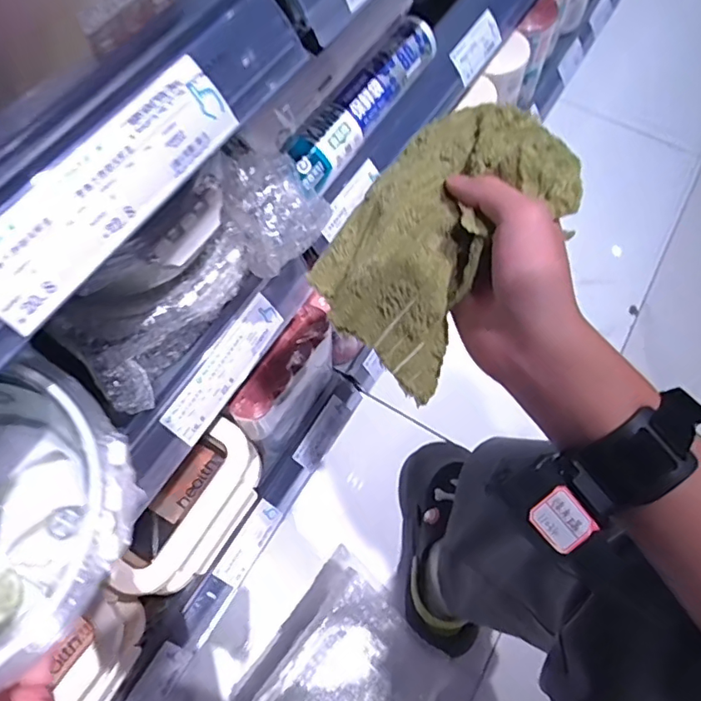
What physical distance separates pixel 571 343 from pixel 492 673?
62.7cm

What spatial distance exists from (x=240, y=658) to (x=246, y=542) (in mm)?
217

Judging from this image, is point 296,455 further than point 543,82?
No

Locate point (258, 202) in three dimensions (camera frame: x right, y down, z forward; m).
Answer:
(-0.062, -0.100, 0.364)

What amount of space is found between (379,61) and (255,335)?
0.280m

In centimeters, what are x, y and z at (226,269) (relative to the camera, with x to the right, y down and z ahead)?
(-8.9, -5.8, 38.6)

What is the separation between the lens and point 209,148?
26.7 cm

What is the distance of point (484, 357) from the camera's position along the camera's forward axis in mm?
287

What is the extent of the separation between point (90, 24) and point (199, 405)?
0.923ft

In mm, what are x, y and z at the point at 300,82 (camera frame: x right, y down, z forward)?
(-40, -215, 432)

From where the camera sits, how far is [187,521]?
514 mm

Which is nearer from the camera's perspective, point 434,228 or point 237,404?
point 434,228

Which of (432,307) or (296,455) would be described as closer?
(432,307)

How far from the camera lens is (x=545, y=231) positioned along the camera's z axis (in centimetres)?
25.8

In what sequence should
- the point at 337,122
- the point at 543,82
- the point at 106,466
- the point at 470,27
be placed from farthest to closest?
the point at 543,82, the point at 470,27, the point at 337,122, the point at 106,466

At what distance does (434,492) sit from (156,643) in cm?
38.3

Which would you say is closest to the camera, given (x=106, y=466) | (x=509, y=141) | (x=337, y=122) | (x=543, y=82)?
(x=106, y=466)

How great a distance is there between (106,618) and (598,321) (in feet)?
3.118

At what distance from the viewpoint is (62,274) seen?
22.9 cm

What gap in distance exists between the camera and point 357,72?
48.7cm

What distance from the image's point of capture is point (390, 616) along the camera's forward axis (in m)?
0.631

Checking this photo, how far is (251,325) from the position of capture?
0.460 meters

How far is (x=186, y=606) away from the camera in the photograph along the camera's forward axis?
22.83 inches
